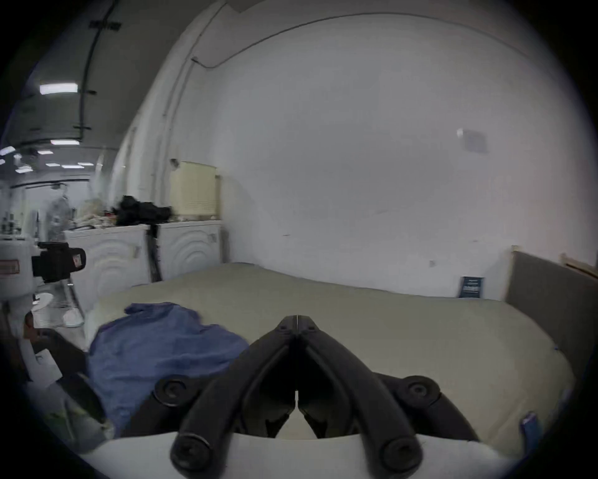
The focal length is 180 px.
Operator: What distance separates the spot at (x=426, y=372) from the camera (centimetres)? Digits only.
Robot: 31.0
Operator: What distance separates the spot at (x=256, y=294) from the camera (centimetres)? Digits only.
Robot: 84.8
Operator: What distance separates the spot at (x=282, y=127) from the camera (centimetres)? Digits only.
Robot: 120.6
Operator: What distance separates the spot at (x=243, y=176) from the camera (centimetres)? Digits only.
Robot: 142.5
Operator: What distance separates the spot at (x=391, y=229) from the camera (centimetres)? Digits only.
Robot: 95.6
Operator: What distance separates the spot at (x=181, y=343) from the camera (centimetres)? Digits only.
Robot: 40.5
